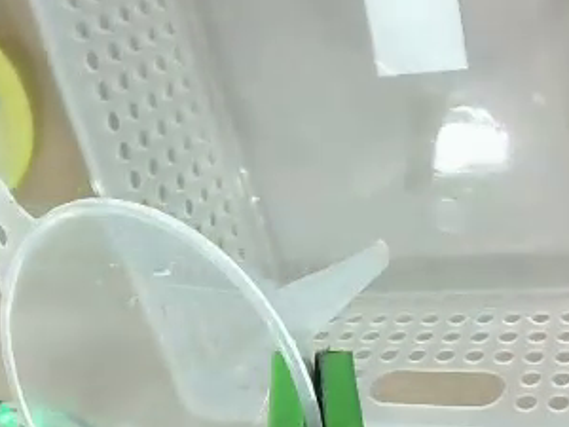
pixel (382, 33)-pixel (40, 107) closer to camera: pixel (382, 33)
pixel (274, 114)-pixel (503, 88) closer to camera: pixel (503, 88)
pixel (397, 50) depth estimate: 260 mm
pixel (367, 202) depth (from camera): 297 mm
pixel (310, 120) depth: 289 mm
